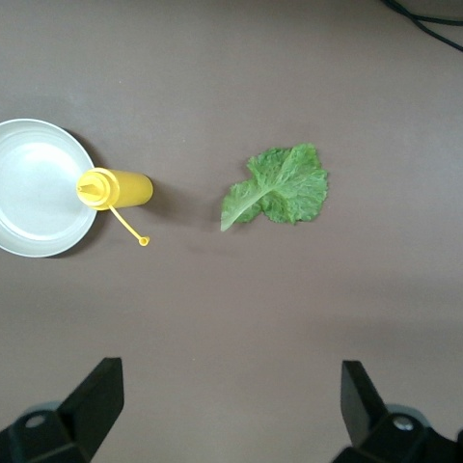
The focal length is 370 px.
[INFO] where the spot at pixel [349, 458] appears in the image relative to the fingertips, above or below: below
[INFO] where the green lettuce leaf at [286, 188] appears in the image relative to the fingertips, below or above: above
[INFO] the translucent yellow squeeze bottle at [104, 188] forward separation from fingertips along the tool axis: 9.9 in
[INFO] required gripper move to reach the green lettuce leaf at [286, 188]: 2.1 in to the right, 3.1 in up, 15.0 in forward
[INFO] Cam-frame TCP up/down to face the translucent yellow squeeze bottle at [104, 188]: up
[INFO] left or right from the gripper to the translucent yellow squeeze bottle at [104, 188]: left
